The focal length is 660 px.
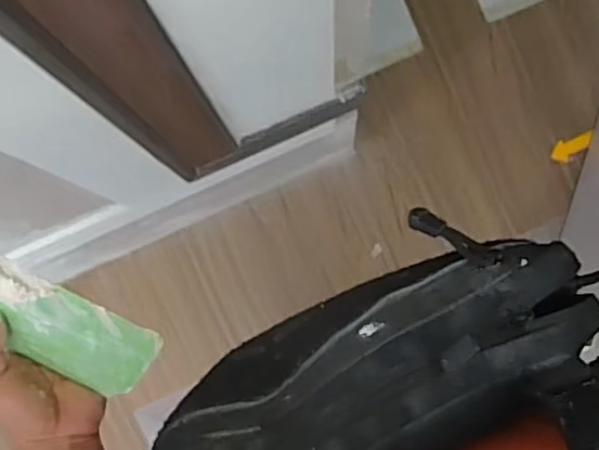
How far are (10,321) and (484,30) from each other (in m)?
1.234

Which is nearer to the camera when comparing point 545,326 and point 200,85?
point 545,326

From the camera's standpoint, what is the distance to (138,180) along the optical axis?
108.3 centimetres

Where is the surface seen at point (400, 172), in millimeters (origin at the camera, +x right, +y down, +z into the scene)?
(225, -105, 1444)

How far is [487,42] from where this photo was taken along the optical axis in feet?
4.868

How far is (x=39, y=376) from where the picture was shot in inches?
21.98

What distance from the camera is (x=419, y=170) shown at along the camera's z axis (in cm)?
144.7

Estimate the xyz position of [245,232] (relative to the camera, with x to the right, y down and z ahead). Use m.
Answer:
(-0.109, 0.026, 1.481)

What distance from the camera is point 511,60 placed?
1473 mm

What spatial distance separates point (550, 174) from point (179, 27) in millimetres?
1028

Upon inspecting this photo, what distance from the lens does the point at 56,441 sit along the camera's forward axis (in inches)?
21.55

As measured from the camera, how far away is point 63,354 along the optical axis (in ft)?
1.831

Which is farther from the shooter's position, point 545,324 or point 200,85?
point 200,85

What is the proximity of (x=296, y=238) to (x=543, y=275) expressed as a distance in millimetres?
1195

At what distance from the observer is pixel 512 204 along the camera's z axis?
55.63 inches

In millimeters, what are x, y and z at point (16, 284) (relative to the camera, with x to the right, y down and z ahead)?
(-190, 45, 480)

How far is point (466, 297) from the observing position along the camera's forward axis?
309mm

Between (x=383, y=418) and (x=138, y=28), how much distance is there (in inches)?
16.99

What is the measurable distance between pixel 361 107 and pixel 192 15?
89.4 cm

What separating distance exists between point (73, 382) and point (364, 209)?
96.5 centimetres
